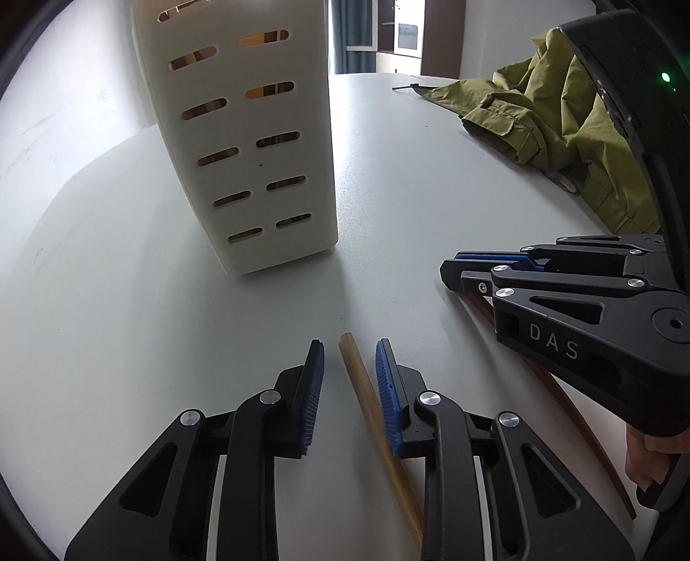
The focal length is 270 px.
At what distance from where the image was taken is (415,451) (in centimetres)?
6.3

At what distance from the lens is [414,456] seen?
63mm

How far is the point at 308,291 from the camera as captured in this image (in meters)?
0.150

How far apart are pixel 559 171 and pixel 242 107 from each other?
377 millimetres

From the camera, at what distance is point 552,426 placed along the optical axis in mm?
94

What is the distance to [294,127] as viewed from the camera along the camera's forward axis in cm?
9.8

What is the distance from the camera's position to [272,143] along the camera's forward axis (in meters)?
0.100

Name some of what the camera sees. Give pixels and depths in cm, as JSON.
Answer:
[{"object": "light bamboo stick", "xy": [367, 401], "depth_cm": 11.1}]

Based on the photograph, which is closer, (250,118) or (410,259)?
(250,118)

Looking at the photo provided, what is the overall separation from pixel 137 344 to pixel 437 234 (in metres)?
0.217

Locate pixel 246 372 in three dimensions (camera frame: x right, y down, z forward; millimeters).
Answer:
(-51, 43, 121)

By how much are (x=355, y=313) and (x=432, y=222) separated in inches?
3.69

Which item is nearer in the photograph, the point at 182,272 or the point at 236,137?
the point at 236,137

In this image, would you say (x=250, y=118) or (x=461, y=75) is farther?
(x=461, y=75)

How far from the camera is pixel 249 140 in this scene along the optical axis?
3.68 inches

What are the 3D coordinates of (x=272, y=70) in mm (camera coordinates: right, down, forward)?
(-29, -82, 74)

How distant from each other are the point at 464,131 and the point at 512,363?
33.7cm

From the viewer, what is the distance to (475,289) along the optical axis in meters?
0.119
